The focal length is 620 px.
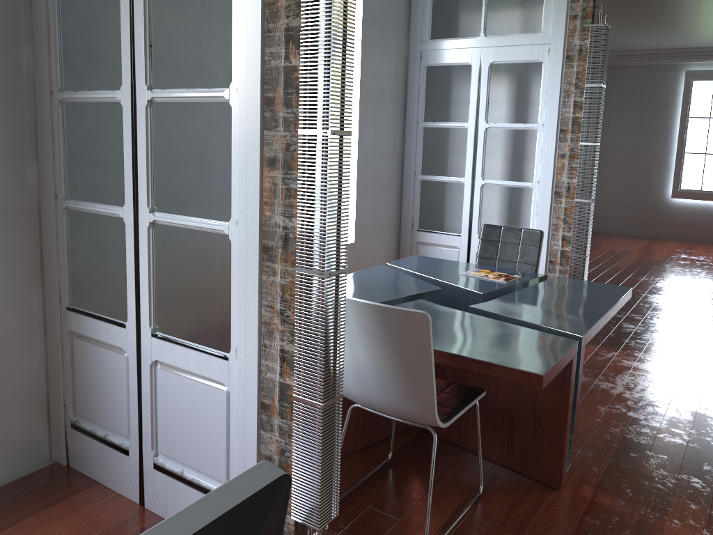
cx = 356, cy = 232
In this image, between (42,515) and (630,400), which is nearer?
(42,515)

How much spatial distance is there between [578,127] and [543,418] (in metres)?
2.39

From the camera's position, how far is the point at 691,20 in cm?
743

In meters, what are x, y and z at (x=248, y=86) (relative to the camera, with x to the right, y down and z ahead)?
(-0.33, -0.45, 1.88)

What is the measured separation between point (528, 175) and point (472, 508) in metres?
3.04

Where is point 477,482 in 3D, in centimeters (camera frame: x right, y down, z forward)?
(53, 109, 270)

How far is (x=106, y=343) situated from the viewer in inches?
97.3

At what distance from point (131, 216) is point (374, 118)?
2753 millimetres

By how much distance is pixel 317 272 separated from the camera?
176 cm

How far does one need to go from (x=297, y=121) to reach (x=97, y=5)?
3.51ft

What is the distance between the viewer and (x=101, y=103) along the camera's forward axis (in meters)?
2.33

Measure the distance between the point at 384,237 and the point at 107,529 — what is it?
125 inches

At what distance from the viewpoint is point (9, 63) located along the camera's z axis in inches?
96.5

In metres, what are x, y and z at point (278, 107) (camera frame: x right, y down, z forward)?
(-0.23, -0.37, 1.81)

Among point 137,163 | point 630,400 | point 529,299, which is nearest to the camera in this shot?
point 137,163

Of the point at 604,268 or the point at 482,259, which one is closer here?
the point at 482,259

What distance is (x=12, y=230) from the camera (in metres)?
2.53

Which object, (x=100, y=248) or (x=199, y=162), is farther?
(x=100, y=248)

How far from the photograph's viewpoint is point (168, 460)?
2346 mm

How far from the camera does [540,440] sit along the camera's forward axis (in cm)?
270

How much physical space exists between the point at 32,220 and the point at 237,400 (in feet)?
4.15

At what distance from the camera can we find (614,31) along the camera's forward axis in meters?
8.33

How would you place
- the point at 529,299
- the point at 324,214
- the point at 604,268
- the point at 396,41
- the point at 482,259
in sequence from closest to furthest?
the point at 324,214 → the point at 529,299 → the point at 482,259 → the point at 396,41 → the point at 604,268
